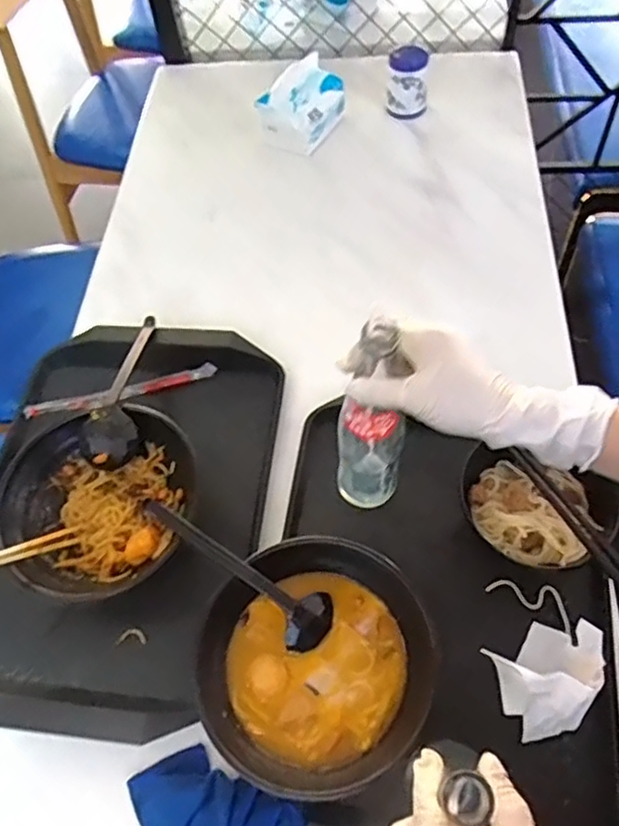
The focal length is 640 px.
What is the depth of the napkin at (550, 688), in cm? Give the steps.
Opposite edges: (534, 622), (534, 742)
Physical size ≈ 10.0 cm
Size in pixels = 742 - 622 = 120 px
Distance = focal length * physical size / size in pixels = 640 * 10.0 / 120 = 53.3 cm
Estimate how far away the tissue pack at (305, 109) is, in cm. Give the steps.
Opposite edges: (337, 75), (272, 141)
Physical size ≈ 13.5 cm
Size in pixels = sqrt((337 - 272)^2 + (141 - 75)^2) = 93 px
Distance = focal length * physical size / size in pixels = 640 * 13.5 / 93 = 92.9 cm
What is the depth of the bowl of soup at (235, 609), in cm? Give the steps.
Opposite edges: (317, 535), (317, 801)
Physical size ≈ 22.2 cm
Size in pixels = 801 - 535 = 266 px
Distance = focal length * physical size / size in pixels = 640 * 22.2 / 266 = 53.4 cm
